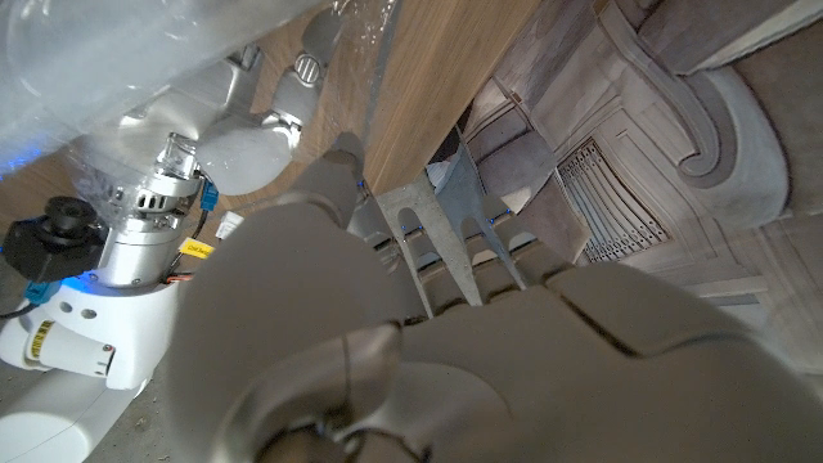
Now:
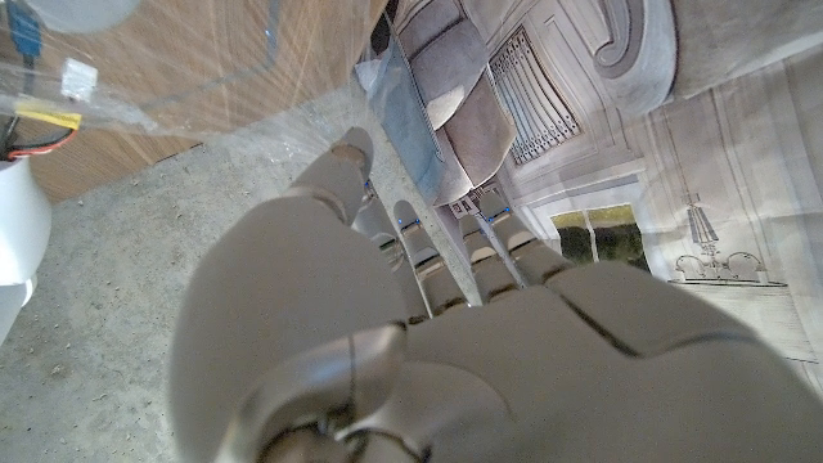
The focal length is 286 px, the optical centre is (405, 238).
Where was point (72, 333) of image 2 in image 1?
[160, 388]
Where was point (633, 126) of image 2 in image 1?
[740, 239]
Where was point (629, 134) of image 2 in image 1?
[736, 247]
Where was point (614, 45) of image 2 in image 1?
[701, 157]
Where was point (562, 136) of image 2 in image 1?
[646, 242]
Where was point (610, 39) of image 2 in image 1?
[695, 151]
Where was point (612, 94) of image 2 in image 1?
[706, 204]
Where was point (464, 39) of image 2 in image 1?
[531, 147]
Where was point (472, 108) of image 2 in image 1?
[539, 207]
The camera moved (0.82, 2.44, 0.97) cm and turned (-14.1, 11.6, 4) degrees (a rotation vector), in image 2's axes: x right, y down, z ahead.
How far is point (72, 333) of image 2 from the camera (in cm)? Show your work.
Same point in image 1: (160, 388)
Lens distortion: small, but non-square pixels can throw off triangulation
Depth: about 55.9 cm
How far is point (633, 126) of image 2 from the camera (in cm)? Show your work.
Same point in image 1: (740, 239)
Lens distortion: small, but non-square pixels can throw off triangulation
Depth: about 40.4 cm
